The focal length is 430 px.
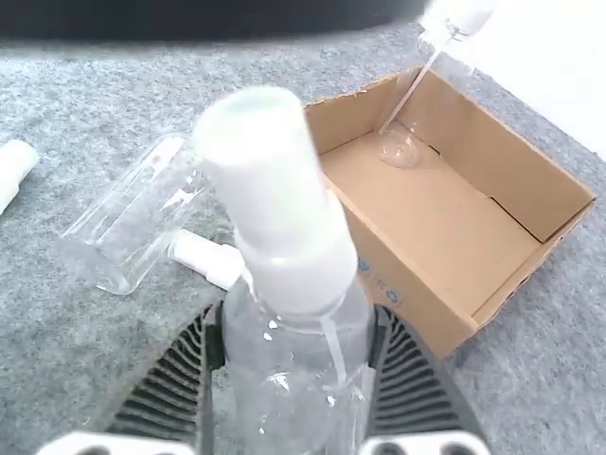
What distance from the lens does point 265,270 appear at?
89mm

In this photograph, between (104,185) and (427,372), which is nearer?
(427,372)

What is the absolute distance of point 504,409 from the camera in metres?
0.238

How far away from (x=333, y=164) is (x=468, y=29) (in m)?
0.121

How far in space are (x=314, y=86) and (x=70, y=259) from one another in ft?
0.774

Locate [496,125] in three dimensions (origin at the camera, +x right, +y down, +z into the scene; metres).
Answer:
(0.130, -0.072, 0.302)

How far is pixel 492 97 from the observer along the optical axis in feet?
1.403

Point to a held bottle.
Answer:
[285,236]

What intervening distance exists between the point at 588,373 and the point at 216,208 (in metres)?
0.253

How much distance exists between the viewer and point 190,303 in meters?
0.229

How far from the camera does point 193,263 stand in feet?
0.770

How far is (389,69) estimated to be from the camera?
0.412 meters

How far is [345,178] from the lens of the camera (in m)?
0.310

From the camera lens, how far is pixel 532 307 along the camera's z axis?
0.933 ft

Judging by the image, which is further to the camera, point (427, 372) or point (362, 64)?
point (362, 64)

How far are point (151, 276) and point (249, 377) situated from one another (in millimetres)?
133

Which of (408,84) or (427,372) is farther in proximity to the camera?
(408,84)

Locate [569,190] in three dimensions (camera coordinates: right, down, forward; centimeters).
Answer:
(17.0, -2.5, 28.3)
